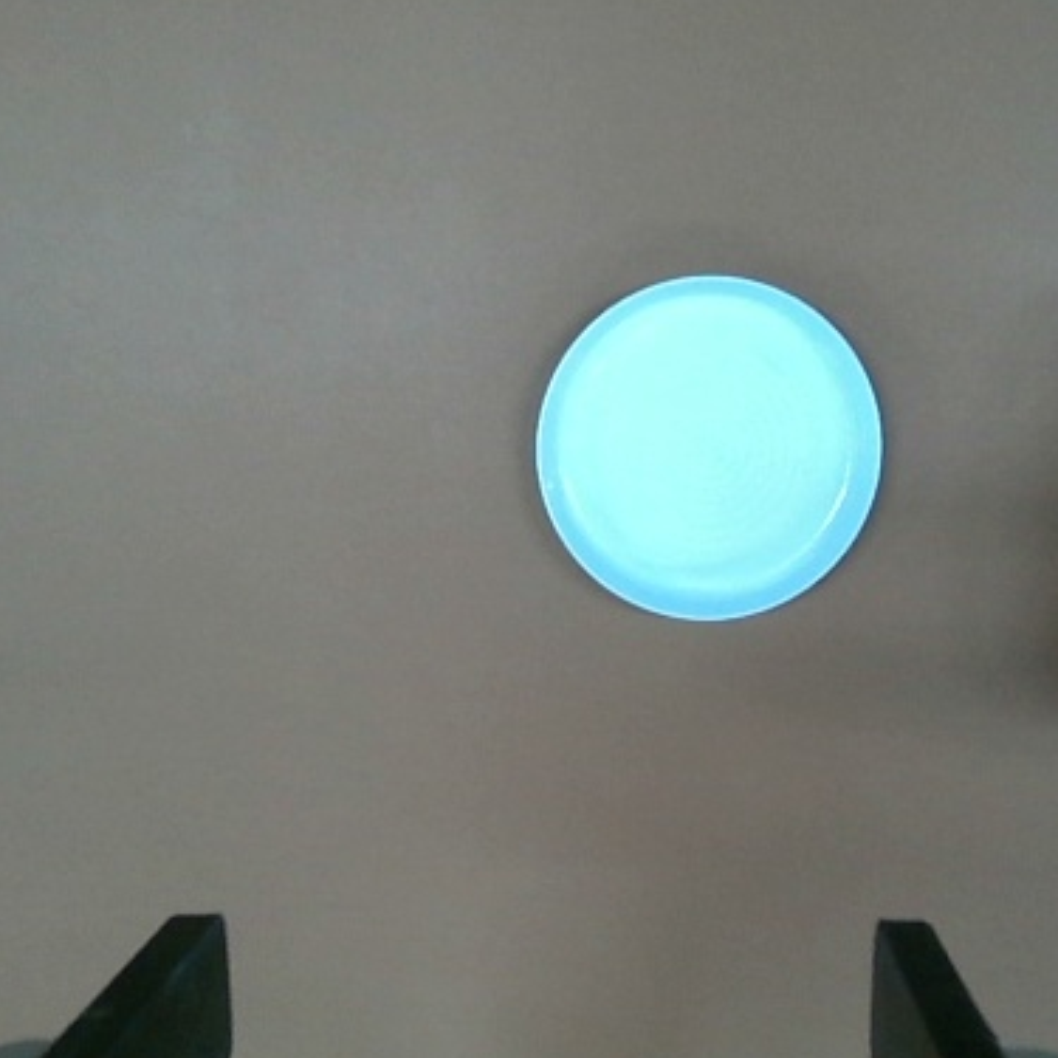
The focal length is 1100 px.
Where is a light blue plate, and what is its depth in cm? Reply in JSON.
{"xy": [706, 441], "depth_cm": 60.2}
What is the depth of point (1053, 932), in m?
0.654
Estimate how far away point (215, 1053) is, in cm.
14.6
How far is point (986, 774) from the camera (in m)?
0.638
